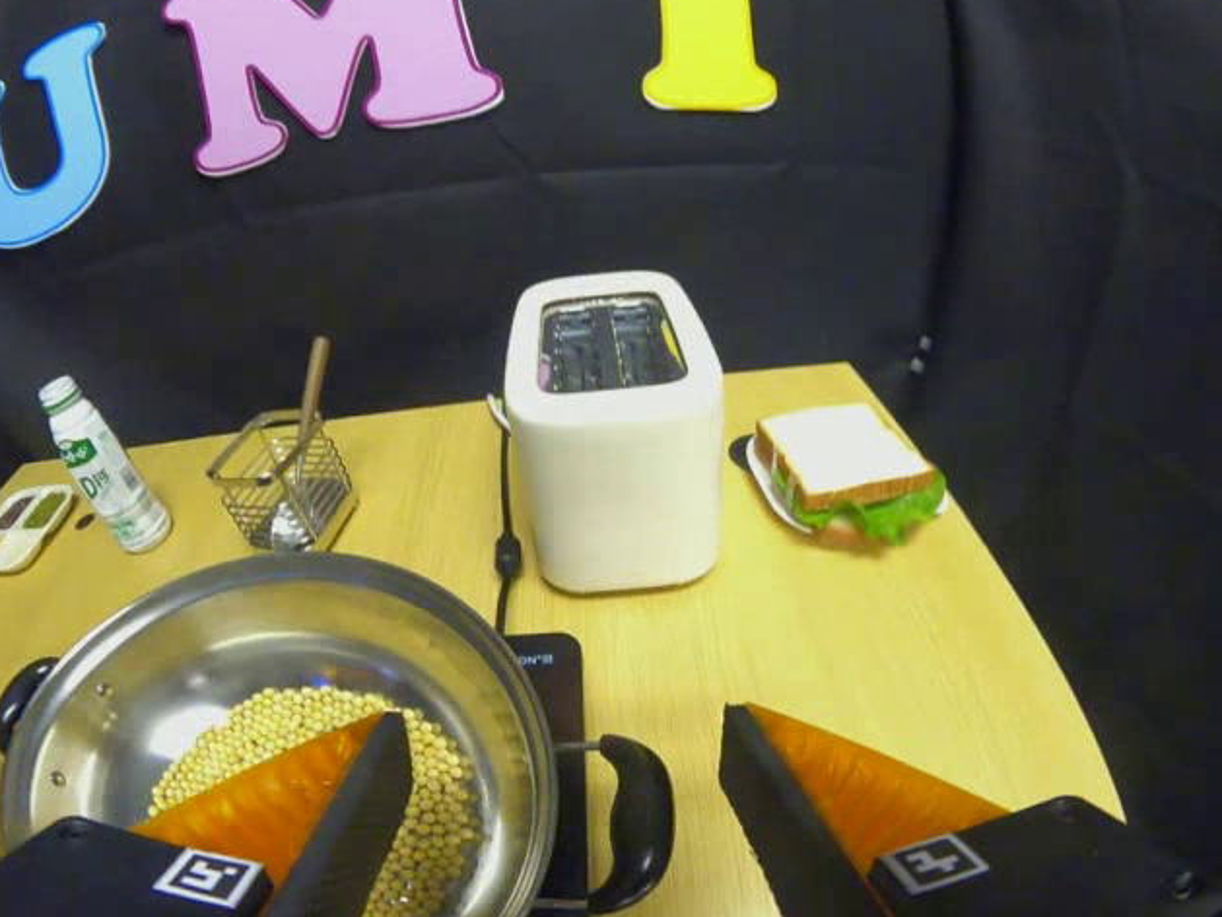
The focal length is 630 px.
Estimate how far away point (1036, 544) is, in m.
0.670
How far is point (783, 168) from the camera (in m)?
0.651
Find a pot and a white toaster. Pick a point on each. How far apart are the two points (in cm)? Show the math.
Pot: at (282, 618), depth ≈ 29.2 cm
White toaster: at (609, 372), depth ≈ 35.8 cm
Offset across the image ≈ 22.9 cm
Depth offset = 35.8 - 29.2 = 6.6 cm
Straight-line distance = √(offset across the image² + depth offset²) = √(22.9² + 6.6²) = 23.8 cm
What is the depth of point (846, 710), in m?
0.302
